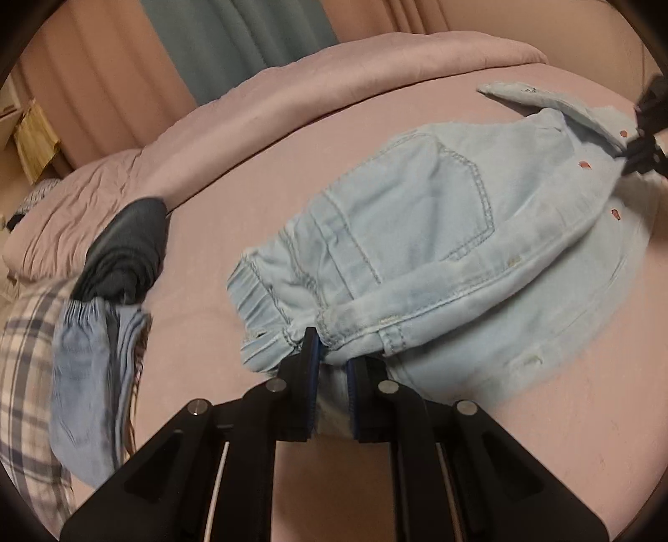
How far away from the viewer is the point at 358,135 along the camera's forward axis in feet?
1.05

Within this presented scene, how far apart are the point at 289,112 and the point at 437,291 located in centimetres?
45.0

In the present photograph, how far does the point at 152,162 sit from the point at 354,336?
0.92 m

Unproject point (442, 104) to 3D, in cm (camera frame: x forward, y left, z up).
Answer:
(31.9, -17.4, 28.2)

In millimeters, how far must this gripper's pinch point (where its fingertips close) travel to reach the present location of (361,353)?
28

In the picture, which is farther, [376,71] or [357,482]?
[376,71]

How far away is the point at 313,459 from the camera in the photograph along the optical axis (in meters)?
0.12

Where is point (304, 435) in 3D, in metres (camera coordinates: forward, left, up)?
(0.067, 0.009, -0.047)

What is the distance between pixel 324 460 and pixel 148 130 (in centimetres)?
150.3

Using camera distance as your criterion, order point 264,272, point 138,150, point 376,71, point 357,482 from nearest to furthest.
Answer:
1. point 357,482
2. point 264,272
3. point 376,71
4. point 138,150

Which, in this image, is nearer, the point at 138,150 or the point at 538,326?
the point at 538,326

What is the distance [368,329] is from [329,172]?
8.79 inches

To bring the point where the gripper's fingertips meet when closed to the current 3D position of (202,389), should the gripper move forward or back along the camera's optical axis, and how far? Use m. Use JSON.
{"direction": "forward", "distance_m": 0.036}

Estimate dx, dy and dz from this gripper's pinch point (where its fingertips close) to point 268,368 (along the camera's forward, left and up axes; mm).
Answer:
(3, 36, -15)

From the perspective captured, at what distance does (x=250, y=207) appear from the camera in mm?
294

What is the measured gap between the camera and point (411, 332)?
0.11 m

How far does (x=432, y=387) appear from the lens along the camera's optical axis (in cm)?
11.6

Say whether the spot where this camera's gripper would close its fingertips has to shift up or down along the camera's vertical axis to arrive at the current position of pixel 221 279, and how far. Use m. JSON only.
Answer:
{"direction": "up", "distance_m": 0.033}

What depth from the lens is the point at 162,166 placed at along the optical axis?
420 millimetres

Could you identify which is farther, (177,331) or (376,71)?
(376,71)

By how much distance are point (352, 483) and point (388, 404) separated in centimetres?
7.7

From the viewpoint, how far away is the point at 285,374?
86 mm

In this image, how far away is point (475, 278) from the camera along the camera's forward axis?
0.360 ft

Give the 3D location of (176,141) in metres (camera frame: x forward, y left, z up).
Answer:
(0.658, 0.531, 0.460)

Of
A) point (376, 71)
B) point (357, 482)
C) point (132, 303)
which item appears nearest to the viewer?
point (357, 482)

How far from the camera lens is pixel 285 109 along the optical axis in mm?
400

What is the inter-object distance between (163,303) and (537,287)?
341mm
